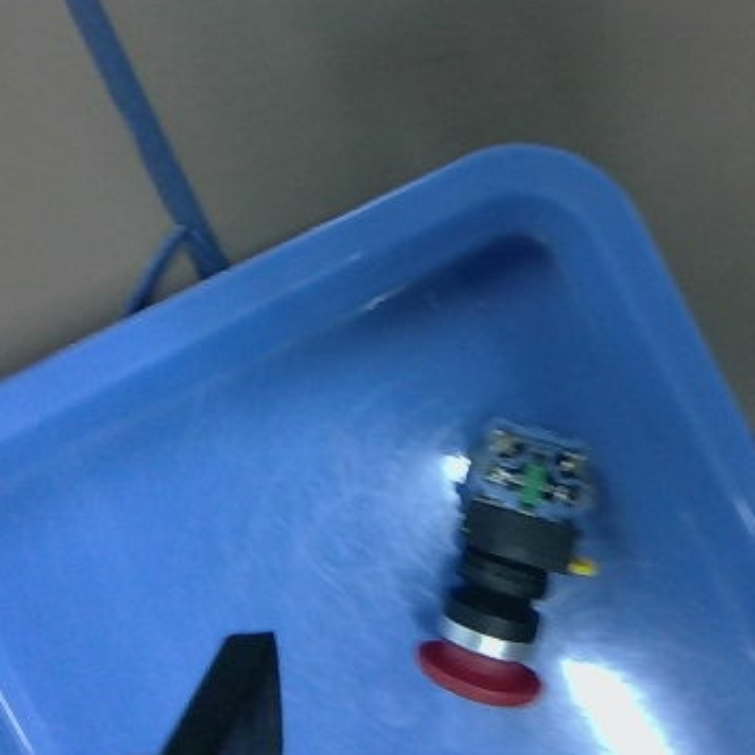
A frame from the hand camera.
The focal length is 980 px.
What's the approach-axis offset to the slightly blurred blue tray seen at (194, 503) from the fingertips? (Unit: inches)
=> about 5.0 in
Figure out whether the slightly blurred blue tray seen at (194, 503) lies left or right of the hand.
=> left
